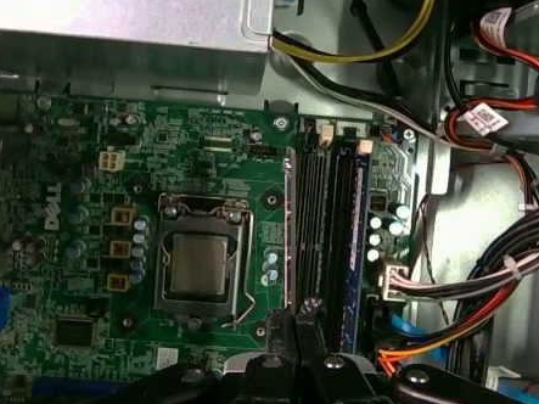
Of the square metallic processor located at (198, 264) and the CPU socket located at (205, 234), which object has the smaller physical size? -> square metallic processor
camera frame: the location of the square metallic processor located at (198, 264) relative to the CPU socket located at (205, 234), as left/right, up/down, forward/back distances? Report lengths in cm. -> left: 0.3, down: 1.7, back: 0.1
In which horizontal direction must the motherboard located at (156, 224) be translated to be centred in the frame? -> right
